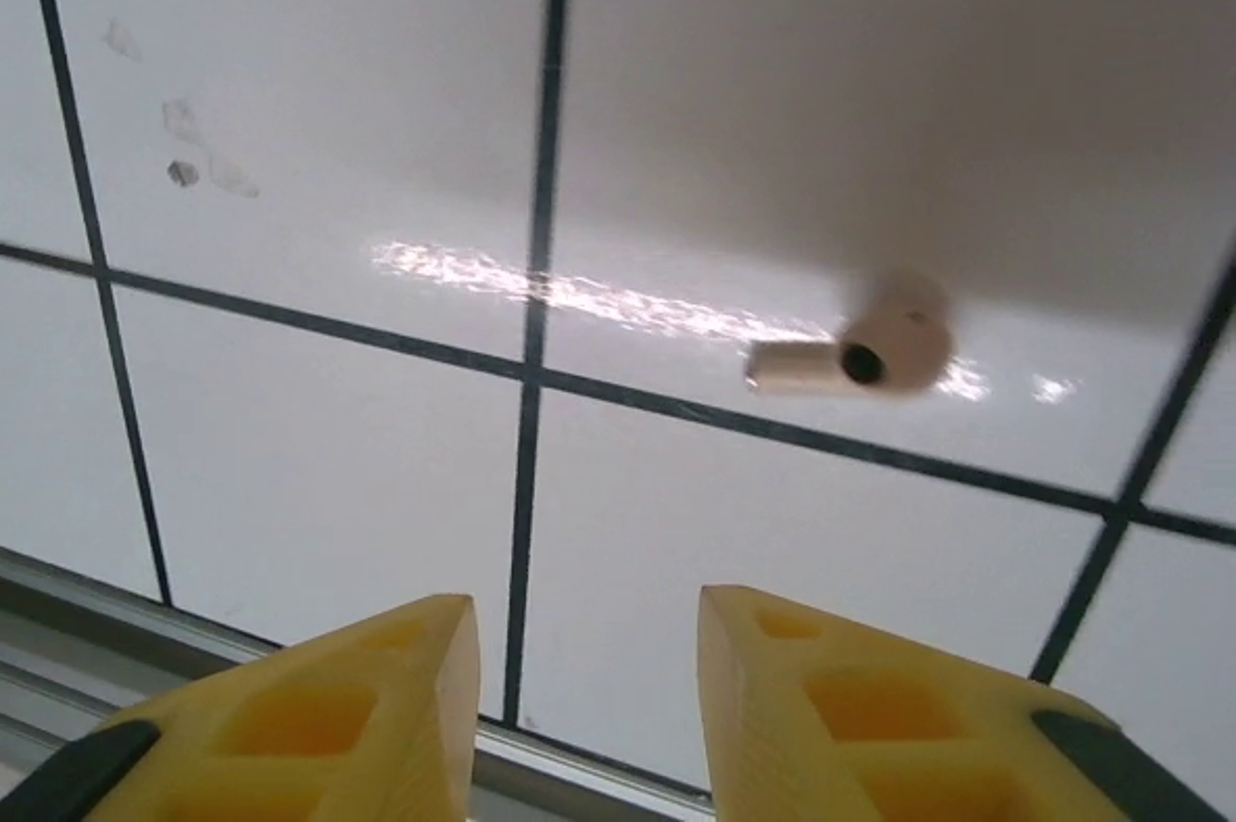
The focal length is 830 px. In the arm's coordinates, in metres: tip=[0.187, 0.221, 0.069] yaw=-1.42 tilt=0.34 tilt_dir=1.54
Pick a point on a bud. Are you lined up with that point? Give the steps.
Bud: at (863, 353)
Spot straight below the gripper: (692, 396)
Error right in the image ≈ 0.027 m
Error up in the image ≈ 0.017 m
Image right, in the arm's axes = (cos(yaw), sin(yaw)) = (cos(-1.42), sin(-1.42)) = (0.150, -0.989)
Image up, in the arm's axes = (-sin(yaw), cos(yaw)) = (0.989, 0.150)
Move = error right · image right + error up · image up = 0.027 · (0.150, -0.989) + 0.017 · (0.989, 0.150) = (0.021, -0.024) m
Goal = tip + move = (0.187, 0.221) + (0.021, -0.024) = (0.208, 0.197) m
Length of the move = √(0.021² + (-0.024)²) = 0.032 m
Lined up (within 0.02 m)? 0.032 ≥ 0.02, so no
